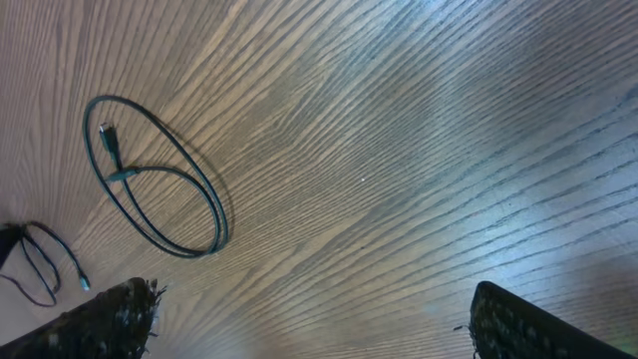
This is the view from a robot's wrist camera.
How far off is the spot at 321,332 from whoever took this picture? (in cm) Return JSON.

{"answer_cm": 32.5}

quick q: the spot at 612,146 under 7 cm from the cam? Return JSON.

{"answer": false}

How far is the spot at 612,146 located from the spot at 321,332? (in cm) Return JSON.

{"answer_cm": 27.8}

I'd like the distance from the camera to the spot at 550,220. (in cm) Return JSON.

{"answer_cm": 18.4}

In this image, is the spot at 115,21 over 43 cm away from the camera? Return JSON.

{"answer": false}

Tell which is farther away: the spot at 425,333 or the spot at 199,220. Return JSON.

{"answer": "spot at 199,220"}

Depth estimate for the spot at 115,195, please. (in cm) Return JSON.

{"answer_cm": 37.4}

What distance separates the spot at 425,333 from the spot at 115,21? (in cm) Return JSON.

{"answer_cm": 35.6}

